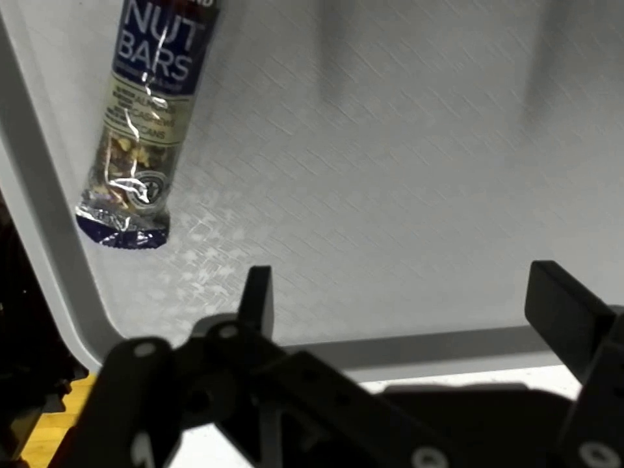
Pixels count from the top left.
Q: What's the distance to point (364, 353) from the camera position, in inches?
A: Depth: 11.3 inches.
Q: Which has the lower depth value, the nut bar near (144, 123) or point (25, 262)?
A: It looks like the nut bar near (144, 123) is nearer.
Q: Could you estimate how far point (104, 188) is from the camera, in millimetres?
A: 223 millimetres or so.
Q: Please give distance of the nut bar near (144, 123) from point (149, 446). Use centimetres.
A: Straight line: 15.4 centimetres.
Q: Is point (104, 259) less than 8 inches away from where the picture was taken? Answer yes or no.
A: no
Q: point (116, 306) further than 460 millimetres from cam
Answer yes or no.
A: no
